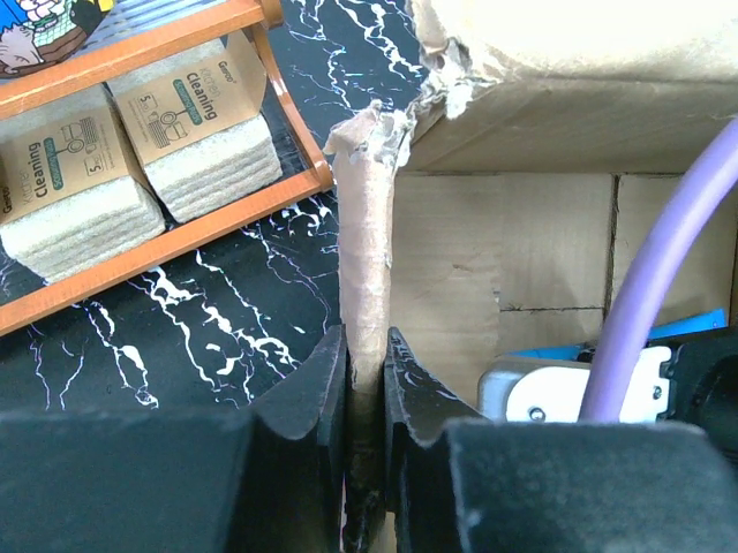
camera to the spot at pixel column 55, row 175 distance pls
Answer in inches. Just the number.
13.0

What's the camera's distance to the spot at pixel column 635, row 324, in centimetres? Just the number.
8.0

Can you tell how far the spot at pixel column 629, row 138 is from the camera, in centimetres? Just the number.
15.9

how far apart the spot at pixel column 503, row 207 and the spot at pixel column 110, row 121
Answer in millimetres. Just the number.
306

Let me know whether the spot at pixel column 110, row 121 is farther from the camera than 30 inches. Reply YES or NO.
NO

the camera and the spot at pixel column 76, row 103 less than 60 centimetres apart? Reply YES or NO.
YES

